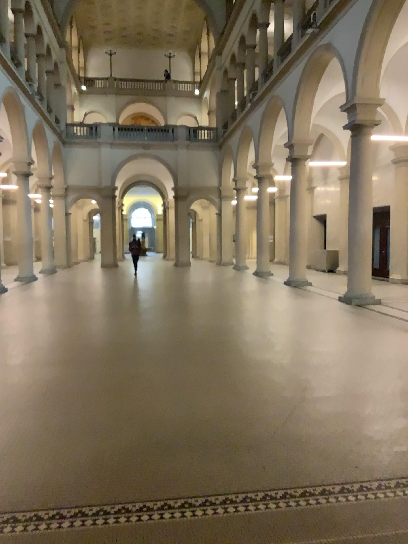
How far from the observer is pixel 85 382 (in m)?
4.76

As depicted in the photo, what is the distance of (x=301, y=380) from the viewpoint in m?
4.78

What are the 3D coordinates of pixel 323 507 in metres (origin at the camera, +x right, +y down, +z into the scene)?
(0.69, 1.39, 2.62)

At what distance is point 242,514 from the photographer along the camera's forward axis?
8.39ft

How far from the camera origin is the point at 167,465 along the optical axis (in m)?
3.10

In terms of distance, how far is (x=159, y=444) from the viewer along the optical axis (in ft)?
11.2

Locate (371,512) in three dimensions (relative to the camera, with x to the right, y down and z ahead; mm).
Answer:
(953, 1390, 2570)

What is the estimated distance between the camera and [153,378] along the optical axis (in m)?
4.88

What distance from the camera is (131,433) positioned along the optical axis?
3588mm

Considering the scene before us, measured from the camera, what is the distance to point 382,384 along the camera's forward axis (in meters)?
4.62

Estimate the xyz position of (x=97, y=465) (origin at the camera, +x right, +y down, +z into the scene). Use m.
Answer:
(-0.72, 1.36, 3.10)

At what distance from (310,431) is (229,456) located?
776mm

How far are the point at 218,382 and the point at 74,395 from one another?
1.45m

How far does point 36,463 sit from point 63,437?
389 millimetres

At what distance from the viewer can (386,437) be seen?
3.50 m
